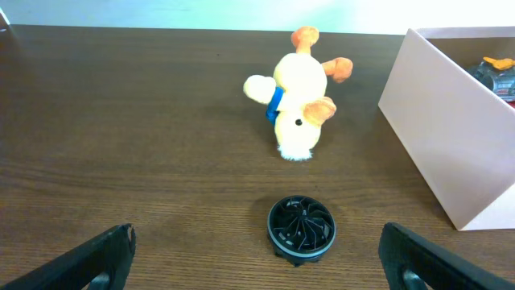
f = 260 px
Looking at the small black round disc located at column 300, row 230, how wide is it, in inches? To fit around the small black round disc located at column 300, row 230, the fingers should spread 2.0 in.
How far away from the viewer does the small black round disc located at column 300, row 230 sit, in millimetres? In camera coordinates, the small black round disc located at column 300, row 230 has a depth of 196 mm.
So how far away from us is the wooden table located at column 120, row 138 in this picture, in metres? The camera is separated from the wooden table located at column 120, row 138 by 0.300 m.
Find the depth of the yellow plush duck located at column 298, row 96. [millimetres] Measured from the camera, the yellow plush duck located at column 298, row 96 is 270 mm away.
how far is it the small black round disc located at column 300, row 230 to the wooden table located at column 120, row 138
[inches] The distance of the small black round disc located at column 300, row 230 from the wooden table located at column 120, row 138 is about 9.0 in.
